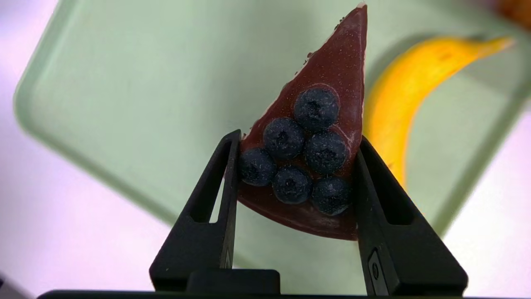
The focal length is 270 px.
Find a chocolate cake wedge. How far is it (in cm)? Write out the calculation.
Pixel: (315, 145)
Opposite edges: (261, 116), (361, 121)
Size in pixels = sqrt((361 - 261)^2 + (121 - 116)^2) = 100 px
Physical size: about 4.4 cm
Distance from the camera = focal length * physical size / size in pixels = 270 * 4.4 / 100 = 11.9 cm
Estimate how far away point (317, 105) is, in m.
0.108
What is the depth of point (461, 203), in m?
0.211
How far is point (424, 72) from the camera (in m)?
0.185
